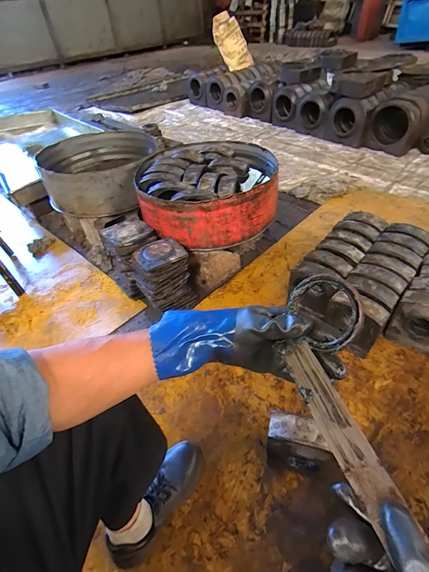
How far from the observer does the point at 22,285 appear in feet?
4.506

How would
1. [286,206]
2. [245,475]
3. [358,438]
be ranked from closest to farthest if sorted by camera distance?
[358,438] < [245,475] < [286,206]

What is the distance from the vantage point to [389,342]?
3.299 ft

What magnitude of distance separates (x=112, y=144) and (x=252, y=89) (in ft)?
4.916

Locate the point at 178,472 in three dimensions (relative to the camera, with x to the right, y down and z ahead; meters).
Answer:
(-0.088, 0.452, 0.743)

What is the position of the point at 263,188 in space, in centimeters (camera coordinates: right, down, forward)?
(17.0, -33.7, 105.9)

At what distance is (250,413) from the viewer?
882 mm

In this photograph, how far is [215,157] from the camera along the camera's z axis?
1285 millimetres

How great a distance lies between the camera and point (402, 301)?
36.25 inches

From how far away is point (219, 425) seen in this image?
864mm

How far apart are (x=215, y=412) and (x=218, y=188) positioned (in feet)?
2.448

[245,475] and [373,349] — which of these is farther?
[373,349]

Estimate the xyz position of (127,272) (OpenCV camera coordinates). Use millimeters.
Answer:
(-340, -53, 1192)

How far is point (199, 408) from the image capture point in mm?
903

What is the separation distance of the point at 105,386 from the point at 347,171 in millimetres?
2046

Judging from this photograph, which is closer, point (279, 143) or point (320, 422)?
point (320, 422)

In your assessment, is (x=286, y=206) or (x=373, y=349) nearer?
(x=373, y=349)

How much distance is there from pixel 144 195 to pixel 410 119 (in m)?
1.826

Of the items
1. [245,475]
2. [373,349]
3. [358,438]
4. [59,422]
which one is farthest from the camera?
[373,349]

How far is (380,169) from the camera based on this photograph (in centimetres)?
193.8

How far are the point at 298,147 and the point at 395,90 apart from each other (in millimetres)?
805

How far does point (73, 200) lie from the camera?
1.296 meters

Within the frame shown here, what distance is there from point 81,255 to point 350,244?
1178 mm
